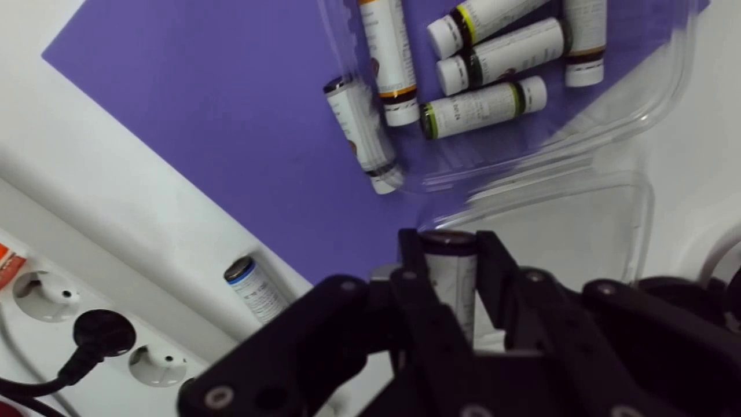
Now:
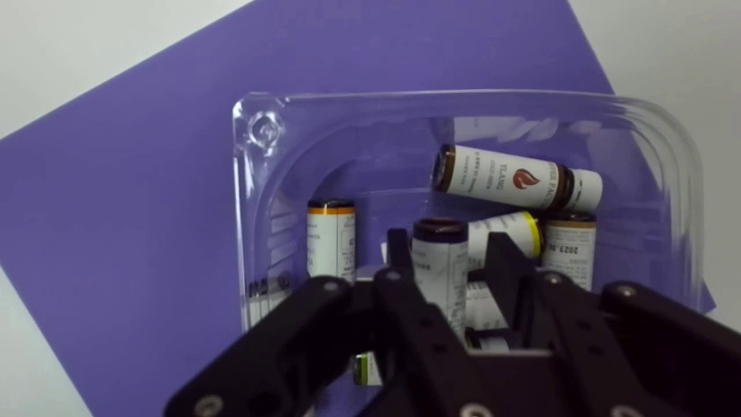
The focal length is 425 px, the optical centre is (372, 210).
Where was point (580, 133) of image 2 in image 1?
out of view
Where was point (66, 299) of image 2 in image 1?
[183, 138]
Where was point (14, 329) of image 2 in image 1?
[153, 173]
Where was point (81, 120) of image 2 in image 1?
out of view
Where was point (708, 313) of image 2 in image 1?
[701, 12]
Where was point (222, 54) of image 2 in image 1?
out of view
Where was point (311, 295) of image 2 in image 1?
on the gripper
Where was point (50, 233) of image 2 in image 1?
[149, 87]
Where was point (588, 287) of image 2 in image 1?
[601, 9]
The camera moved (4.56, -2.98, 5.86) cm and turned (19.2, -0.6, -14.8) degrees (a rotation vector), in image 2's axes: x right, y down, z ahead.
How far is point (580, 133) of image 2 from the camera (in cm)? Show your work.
Match in image 1: out of view, so can't triangulate
Estimated depth ~ 22.0 cm
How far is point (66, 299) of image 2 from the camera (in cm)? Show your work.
Match in image 1: (183, 138)
Lens distortion: small
With the camera's turn undone = (183, 138) rotated by (-19.2, 0.6, 14.8) degrees = (198, 235)
Disparity in x = 198 - 66 = 132 px
Pixels from centre = 198 - 372 = -174 px
Depth = (focal length * move right - pixels from centre * move ahead) / disparity = (425 * 4.56 - (-174) * 5.86) / 132 = (1938 - (-1019.64)) / 132 = 2957.64 / 132 = 22.4 cm
